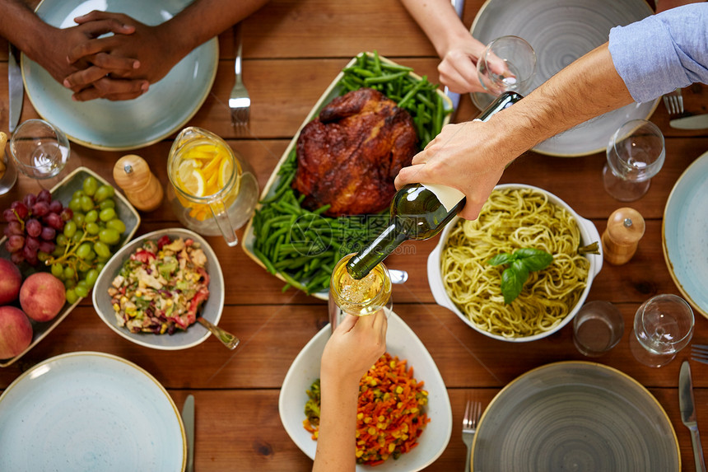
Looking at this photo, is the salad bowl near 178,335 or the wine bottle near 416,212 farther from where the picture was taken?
The salad bowl.
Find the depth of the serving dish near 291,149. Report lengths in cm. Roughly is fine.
Around 106 centimeters.
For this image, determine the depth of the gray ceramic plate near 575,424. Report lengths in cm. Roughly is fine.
Around 101 centimeters.
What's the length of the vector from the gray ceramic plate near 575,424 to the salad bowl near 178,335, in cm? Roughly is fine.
Around 52 centimeters.
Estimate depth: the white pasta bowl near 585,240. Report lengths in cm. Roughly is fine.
Around 101 centimeters.
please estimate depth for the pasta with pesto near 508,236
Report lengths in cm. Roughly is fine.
Around 104 centimeters.
